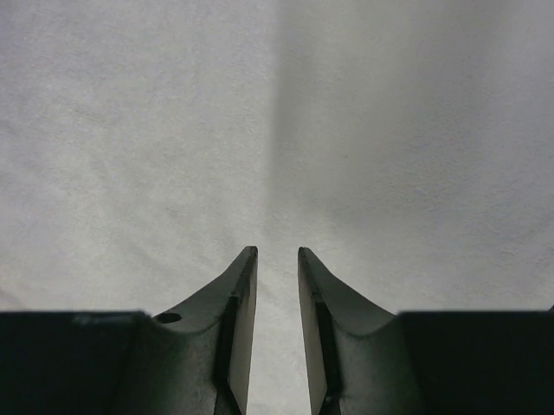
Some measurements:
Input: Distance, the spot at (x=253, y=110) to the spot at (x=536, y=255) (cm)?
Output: ~15.4 centimeters.
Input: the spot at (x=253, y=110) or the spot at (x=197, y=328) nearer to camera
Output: The spot at (x=197, y=328).
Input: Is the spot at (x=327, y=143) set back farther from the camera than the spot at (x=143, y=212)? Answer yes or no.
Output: No.
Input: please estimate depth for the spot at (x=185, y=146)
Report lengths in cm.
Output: ~19.2 centimeters.
